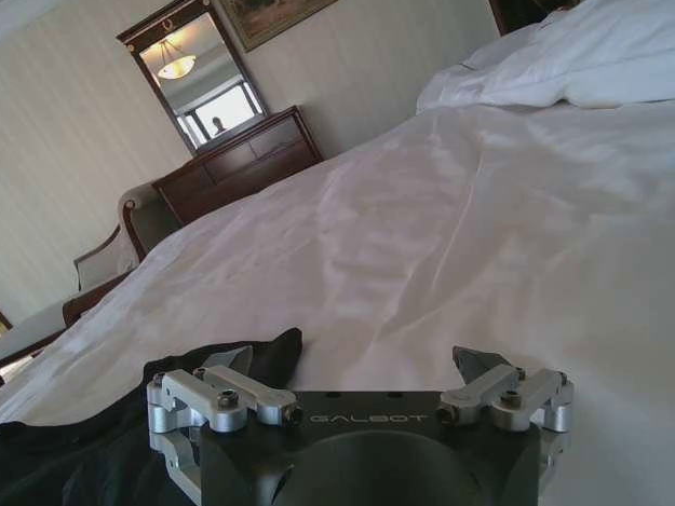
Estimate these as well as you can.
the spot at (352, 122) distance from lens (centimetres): 332.3
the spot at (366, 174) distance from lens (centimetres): 75.5
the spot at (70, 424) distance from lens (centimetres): 41.2
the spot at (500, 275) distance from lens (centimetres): 31.1
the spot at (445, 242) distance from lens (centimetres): 40.8
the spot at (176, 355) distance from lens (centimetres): 44.7
